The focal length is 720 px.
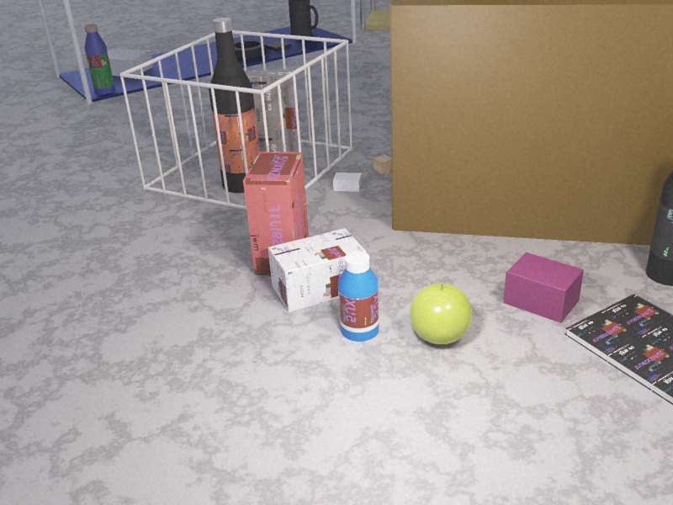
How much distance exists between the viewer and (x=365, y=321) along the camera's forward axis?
915 mm

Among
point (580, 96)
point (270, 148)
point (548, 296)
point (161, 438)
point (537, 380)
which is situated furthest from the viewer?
point (270, 148)

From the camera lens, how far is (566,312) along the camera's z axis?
94.8 cm

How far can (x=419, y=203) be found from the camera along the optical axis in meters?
1.140

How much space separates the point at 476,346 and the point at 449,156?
1.041 ft

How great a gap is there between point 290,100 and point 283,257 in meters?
0.465

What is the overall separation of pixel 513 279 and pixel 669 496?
1.108 ft

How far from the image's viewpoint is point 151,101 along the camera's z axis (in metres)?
1.787

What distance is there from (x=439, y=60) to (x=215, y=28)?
40.0 centimetres

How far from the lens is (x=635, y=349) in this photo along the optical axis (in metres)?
0.874

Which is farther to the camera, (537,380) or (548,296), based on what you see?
(548,296)

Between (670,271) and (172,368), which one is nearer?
(172,368)

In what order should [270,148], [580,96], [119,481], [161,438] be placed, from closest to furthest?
[119,481], [161,438], [580,96], [270,148]

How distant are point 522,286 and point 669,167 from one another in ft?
0.959

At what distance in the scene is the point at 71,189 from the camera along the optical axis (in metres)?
1.368

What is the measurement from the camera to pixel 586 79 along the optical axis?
99.0 cm

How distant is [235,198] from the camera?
1.304m

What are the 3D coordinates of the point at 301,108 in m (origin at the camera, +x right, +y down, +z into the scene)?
(-0.082, -0.338, 1.693)

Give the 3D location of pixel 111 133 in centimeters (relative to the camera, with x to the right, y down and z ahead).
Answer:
(-50.2, -26.6, 161.2)

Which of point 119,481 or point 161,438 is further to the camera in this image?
point 161,438

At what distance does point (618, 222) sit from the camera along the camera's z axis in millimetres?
1088

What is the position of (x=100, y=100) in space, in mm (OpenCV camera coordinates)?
(-592, -381, 1812)

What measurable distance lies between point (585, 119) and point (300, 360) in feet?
1.716
